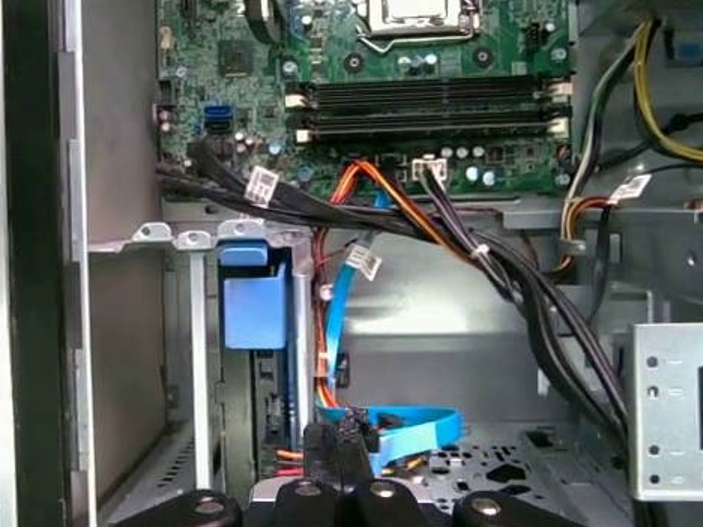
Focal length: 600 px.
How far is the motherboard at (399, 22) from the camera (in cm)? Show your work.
True size ≈ 24.4 cm
Edges: (158, 22), (568, 22)
Size in pixels = 568 − 158 = 410 px
Distance = focal length × true size / size in pixels = 600 × 24.4 / 410 = 35.7 cm
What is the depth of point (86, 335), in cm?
21.5
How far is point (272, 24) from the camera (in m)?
0.311
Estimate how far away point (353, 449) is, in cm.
14.7
